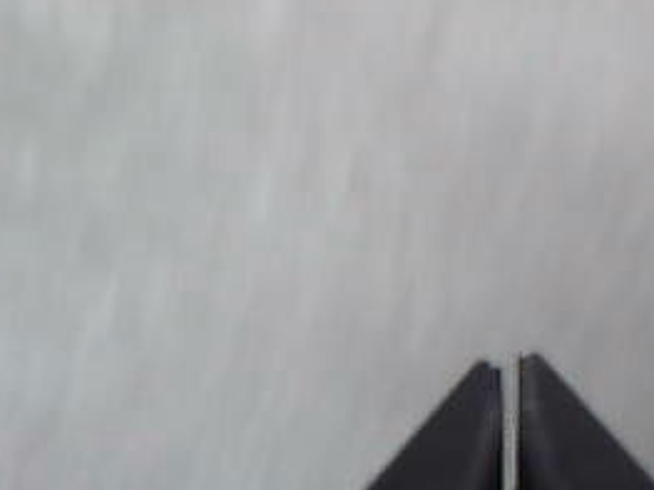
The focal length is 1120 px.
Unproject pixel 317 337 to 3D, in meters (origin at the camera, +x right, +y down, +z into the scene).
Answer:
(-0.003, 0.030, 0.374)

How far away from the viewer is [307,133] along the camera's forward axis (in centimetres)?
40.7

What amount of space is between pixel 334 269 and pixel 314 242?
0.012 meters

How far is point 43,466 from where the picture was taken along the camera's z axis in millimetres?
371

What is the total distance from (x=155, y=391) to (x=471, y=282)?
0.105 metres

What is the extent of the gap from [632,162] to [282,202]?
0.403ft

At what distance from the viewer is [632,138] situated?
1.264 ft

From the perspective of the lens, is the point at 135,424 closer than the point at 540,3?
Yes

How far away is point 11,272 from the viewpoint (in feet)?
1.316

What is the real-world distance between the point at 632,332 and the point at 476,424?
26.2cm

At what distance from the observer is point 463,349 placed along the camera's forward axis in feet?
1.194

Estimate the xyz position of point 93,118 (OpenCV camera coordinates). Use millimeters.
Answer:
(-83, -46, 423)

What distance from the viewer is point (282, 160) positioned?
404 millimetres

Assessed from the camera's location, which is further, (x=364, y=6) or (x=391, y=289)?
(x=364, y=6)

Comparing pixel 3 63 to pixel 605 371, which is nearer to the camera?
pixel 605 371

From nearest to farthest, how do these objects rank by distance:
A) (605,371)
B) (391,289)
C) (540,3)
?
(605,371) < (391,289) < (540,3)

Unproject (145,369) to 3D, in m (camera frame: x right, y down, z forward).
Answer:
(-0.057, 0.039, 0.379)

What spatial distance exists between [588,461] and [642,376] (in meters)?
0.263

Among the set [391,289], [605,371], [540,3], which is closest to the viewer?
[605,371]

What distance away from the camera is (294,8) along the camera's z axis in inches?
16.97

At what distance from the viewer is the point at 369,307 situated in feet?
1.231

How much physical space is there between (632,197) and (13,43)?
0.238 metres

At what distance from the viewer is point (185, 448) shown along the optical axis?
366 millimetres
